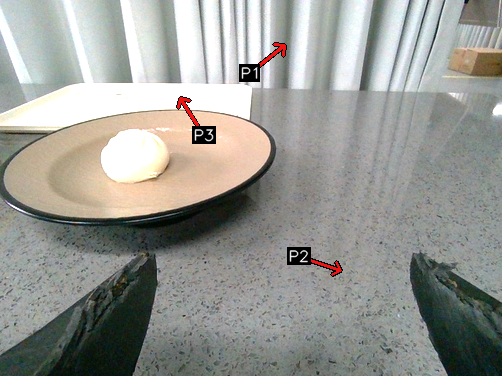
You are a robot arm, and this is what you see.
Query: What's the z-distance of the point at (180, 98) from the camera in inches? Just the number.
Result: 23.0
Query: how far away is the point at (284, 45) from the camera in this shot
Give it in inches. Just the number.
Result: 26.1
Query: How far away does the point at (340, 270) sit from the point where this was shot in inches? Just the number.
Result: 8.2
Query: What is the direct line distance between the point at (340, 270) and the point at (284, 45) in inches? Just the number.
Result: 22.9
